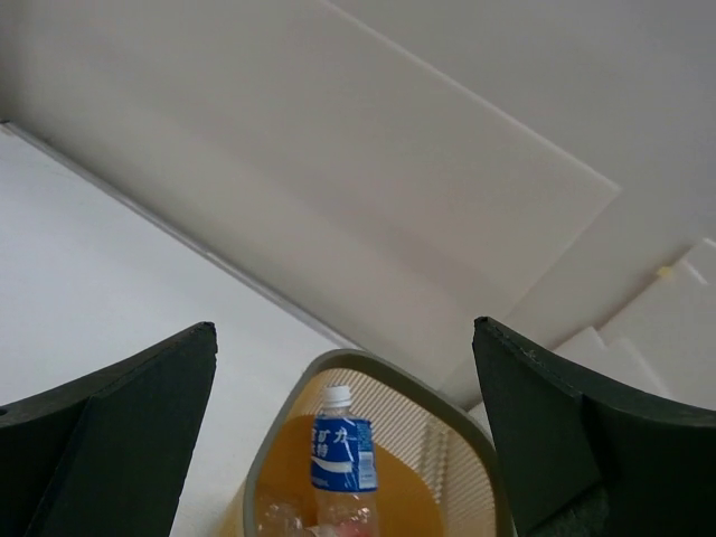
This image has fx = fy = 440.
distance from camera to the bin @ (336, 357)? 445 millimetres
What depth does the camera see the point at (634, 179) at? 684 millimetres
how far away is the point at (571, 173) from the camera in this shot 705 millimetres
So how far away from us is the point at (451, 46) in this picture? 673 millimetres
